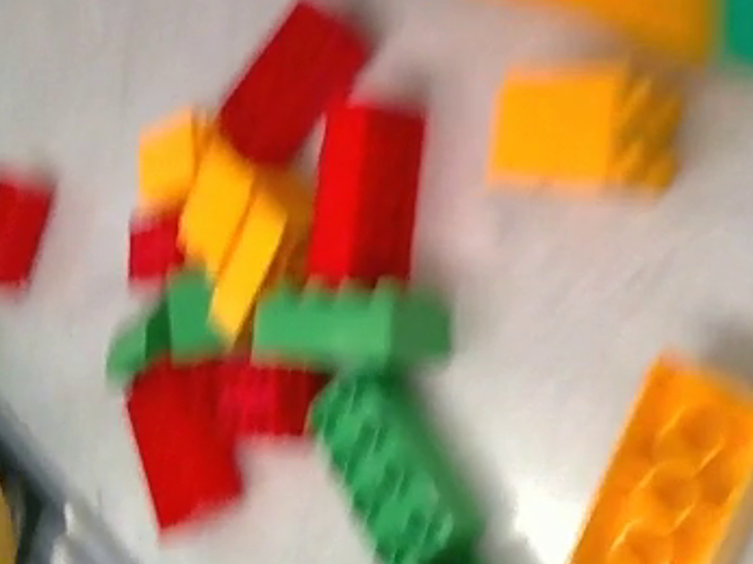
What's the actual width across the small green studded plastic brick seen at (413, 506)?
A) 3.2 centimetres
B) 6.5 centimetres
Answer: A)
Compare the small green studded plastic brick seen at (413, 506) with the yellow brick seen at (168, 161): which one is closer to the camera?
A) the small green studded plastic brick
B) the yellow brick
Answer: A)
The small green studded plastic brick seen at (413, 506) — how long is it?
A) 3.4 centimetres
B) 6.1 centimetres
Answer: B)
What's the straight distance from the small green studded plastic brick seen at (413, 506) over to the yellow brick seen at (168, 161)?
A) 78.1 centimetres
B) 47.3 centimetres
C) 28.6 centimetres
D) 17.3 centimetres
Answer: D)
